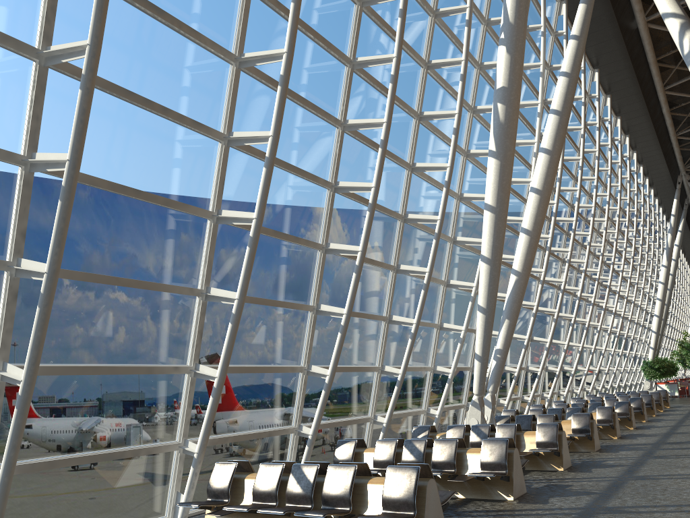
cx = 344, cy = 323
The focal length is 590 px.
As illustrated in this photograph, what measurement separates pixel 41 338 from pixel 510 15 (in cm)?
1112

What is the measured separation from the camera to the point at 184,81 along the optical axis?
7848 mm

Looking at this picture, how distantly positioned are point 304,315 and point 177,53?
4.71m

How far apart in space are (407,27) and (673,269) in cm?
3846

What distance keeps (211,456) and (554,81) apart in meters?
17.9

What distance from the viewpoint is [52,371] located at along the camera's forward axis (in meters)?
6.81

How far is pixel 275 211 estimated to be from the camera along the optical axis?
9.66m

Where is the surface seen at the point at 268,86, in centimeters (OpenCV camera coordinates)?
(-118, -364, 914)

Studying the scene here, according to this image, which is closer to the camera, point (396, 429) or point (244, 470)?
point (244, 470)

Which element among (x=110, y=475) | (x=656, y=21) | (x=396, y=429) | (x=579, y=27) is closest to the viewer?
(x=110, y=475)

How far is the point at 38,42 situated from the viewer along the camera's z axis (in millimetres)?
6247

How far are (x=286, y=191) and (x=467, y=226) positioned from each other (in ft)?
24.8

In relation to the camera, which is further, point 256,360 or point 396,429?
point 396,429

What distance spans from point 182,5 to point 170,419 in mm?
5536

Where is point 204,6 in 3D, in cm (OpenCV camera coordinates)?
(-188, -424, 794)

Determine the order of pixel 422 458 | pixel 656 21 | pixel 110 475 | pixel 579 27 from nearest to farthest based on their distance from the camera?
pixel 110 475 → pixel 422 458 → pixel 579 27 → pixel 656 21

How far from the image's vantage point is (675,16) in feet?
48.1

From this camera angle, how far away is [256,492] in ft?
24.5

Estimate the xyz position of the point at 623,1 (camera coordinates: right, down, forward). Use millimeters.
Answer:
(9624, -11130, 20520)

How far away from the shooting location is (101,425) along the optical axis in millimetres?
7525

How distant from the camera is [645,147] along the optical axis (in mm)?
32735

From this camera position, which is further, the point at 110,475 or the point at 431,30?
the point at 431,30

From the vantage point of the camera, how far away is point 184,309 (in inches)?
330
